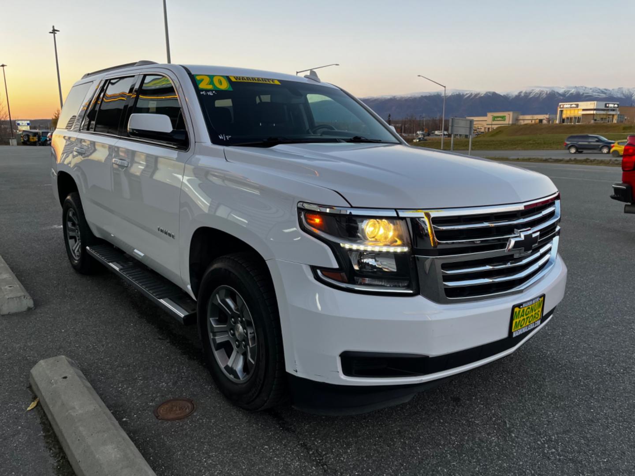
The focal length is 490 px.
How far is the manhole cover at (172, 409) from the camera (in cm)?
279.3
